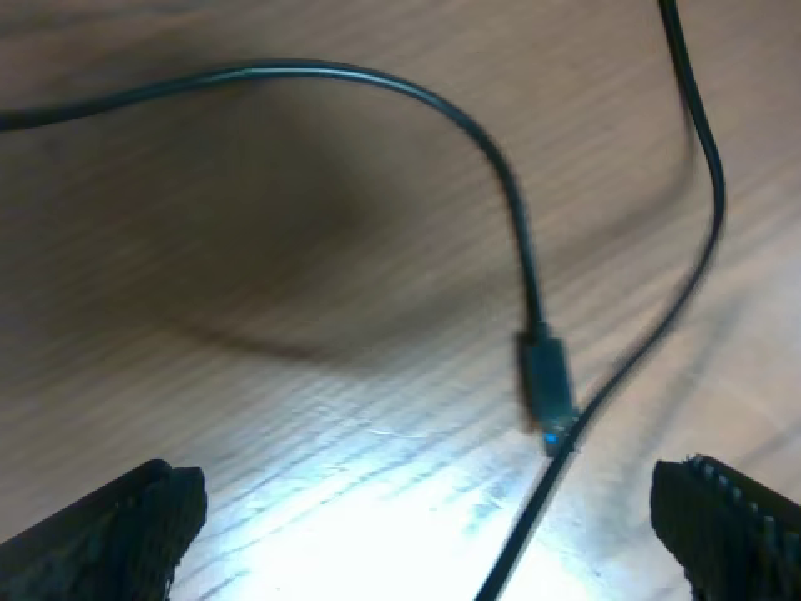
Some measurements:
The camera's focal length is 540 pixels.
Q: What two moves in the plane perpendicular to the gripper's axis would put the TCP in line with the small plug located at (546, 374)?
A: Right 1.7 inches, down 1.4 inches.
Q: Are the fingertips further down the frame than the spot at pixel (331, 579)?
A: No.
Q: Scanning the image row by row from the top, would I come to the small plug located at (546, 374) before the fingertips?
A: Yes.
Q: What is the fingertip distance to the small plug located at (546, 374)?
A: 4.2 inches.
